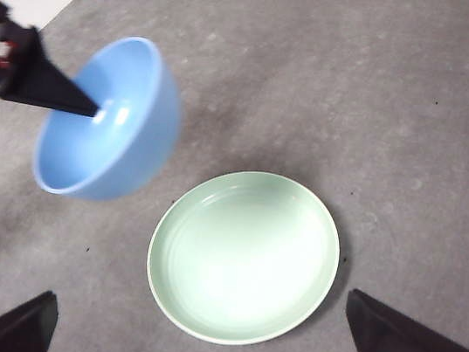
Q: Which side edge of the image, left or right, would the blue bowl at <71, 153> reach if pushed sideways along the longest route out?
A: right
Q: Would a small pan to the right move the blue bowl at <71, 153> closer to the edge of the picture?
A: yes
